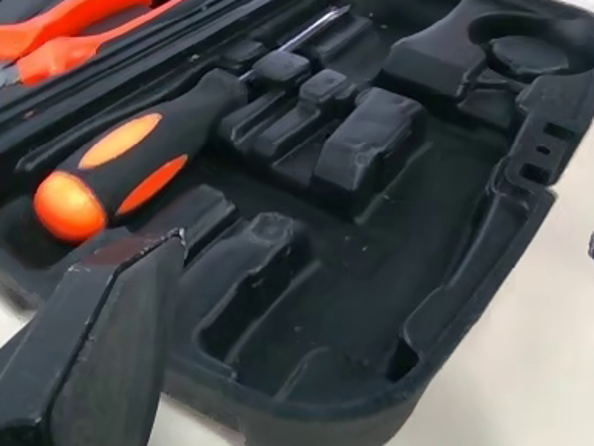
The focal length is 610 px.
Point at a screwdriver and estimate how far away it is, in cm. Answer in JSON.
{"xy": [110, 178], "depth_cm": 17.8}
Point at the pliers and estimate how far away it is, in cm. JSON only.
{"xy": [30, 51], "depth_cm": 22.8}
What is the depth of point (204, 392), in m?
0.128
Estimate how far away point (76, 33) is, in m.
0.248
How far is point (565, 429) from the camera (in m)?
0.154
